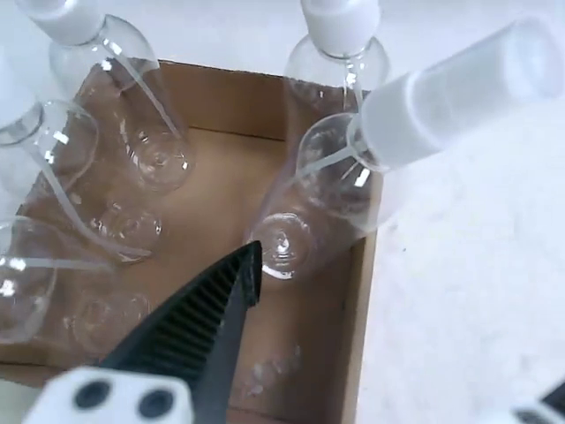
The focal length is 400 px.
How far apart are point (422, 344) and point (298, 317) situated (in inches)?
2.49

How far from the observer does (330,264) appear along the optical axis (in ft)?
0.69

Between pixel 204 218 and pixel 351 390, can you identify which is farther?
pixel 204 218

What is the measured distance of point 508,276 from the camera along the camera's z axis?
214 mm

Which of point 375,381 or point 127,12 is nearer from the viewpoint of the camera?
point 375,381

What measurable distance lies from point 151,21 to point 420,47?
20.1 cm

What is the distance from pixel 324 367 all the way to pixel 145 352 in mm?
124

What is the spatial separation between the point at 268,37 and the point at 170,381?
26.9 centimetres

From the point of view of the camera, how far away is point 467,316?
20.5 centimetres

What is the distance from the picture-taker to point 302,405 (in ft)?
0.61

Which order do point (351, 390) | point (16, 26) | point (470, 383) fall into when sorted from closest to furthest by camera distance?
1. point (351, 390)
2. point (470, 383)
3. point (16, 26)

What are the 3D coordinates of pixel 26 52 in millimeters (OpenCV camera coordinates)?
(-192, -116, 289)

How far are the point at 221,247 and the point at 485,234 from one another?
5.82 inches

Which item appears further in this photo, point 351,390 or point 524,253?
point 524,253

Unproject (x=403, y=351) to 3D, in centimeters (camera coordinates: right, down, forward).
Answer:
(5.6, 6.9, 19.9)

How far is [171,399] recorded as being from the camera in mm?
72

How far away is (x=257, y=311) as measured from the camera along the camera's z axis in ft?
0.67

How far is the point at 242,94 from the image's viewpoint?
219 millimetres

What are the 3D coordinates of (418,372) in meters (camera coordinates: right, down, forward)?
(0.063, 0.078, 0.195)

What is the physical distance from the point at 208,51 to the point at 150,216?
13.5 centimetres

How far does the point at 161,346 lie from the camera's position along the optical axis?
90mm

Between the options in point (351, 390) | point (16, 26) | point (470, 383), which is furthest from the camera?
point (16, 26)

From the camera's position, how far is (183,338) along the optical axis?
93 mm
